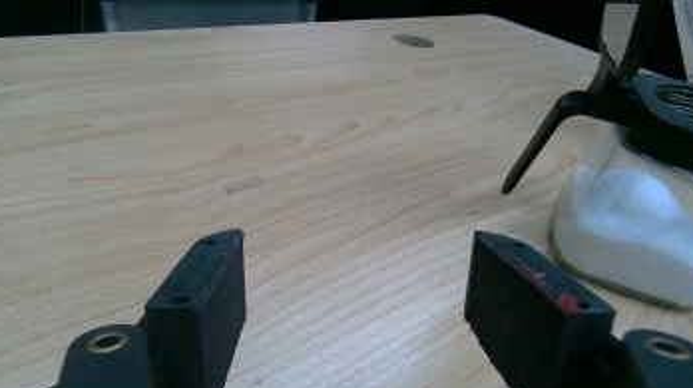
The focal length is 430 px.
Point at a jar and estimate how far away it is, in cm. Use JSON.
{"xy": [644, 215], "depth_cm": 18.7}
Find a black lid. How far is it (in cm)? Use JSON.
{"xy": [680, 132], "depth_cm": 15.9}
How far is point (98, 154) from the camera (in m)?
0.242
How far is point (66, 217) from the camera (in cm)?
20.0
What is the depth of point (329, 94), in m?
0.348
